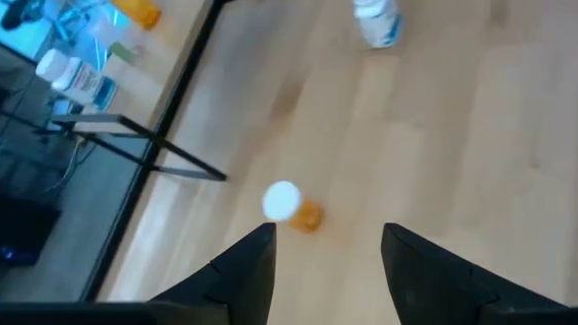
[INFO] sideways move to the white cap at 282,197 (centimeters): left by 3
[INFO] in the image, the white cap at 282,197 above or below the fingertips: above
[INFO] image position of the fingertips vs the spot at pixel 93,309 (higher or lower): higher
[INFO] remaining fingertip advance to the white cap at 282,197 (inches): 9
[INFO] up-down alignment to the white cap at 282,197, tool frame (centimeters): down by 8
